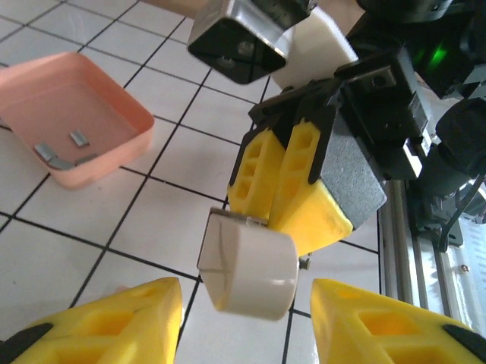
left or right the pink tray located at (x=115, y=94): Left.
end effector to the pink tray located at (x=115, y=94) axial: 13 inches.
